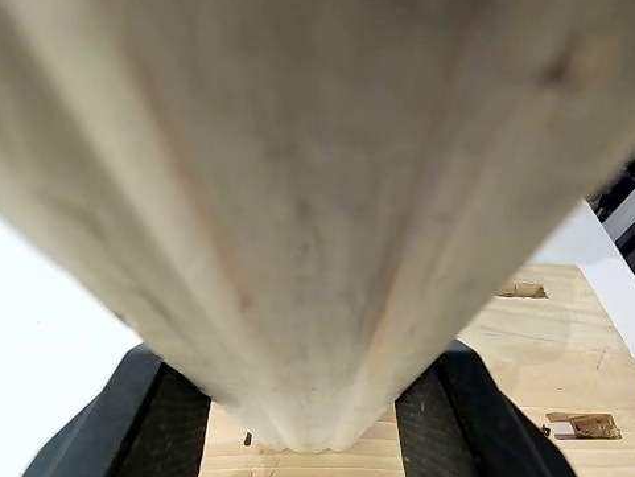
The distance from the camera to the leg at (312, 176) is 0.06 m.
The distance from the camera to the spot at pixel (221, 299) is 0.07 m.
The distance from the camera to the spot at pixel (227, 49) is 0.06 m.
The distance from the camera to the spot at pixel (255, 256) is 0.06 m.
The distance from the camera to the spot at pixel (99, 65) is 0.06 m.
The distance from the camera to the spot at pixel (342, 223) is 0.06 m.
